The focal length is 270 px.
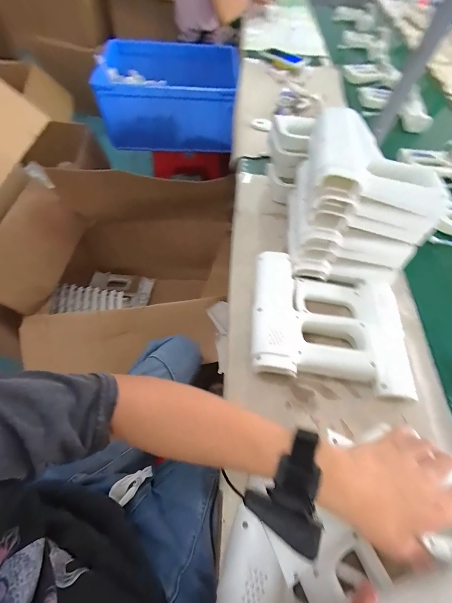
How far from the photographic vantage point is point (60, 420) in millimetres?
236

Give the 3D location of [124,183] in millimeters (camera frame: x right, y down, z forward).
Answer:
(-348, -405, 931)

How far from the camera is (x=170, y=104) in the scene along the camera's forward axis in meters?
1.009

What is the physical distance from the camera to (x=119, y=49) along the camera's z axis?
1022 millimetres

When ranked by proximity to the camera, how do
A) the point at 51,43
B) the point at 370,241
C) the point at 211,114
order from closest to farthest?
the point at 370,241, the point at 211,114, the point at 51,43

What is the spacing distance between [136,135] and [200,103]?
29.9 centimetres

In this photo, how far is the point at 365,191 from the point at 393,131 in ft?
2.336

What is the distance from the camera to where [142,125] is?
1.066 meters

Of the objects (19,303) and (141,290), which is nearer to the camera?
(19,303)

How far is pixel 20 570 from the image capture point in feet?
0.927

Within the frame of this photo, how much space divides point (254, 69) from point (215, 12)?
1.622 feet

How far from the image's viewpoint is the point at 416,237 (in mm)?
411

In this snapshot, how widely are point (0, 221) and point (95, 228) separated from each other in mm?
375

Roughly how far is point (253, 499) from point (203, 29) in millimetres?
1739

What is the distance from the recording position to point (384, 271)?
1.562ft

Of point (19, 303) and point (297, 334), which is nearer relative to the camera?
point (297, 334)

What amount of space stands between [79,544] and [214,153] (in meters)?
1.280

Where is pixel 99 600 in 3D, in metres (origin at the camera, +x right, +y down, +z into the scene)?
(-0.145, 0.344, 0.313)

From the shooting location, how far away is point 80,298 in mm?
1060

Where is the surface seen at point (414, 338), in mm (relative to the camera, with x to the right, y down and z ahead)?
(333, 65, 479)

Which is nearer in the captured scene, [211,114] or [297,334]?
[297,334]

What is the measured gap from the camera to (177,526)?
44.0cm

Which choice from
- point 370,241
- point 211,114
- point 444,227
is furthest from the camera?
point 211,114
